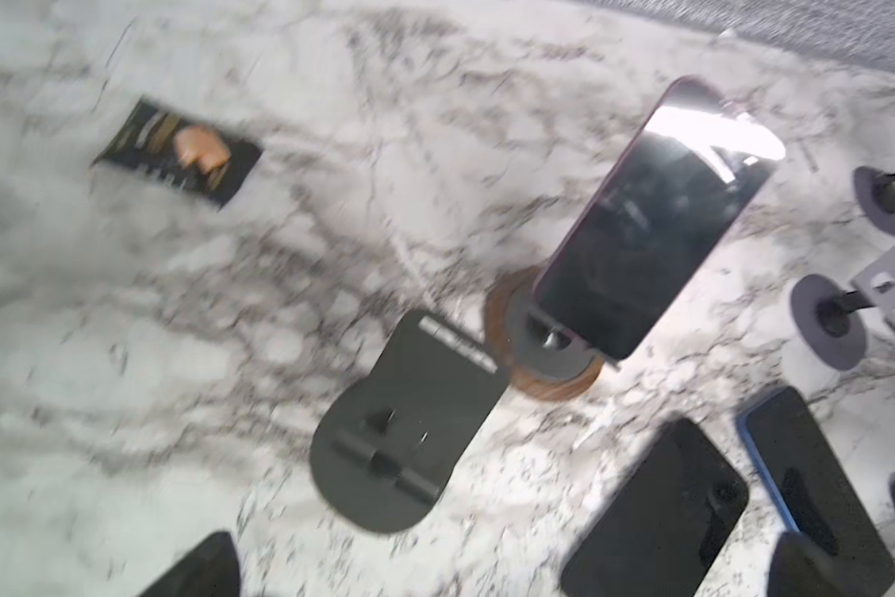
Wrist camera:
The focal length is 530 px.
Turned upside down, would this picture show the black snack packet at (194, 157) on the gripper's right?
yes
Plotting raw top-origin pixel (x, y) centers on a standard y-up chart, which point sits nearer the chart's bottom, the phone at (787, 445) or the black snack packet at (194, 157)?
the black snack packet
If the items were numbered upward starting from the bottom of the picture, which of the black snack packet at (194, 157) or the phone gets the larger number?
the black snack packet
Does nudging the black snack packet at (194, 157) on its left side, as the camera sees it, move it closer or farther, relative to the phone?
closer
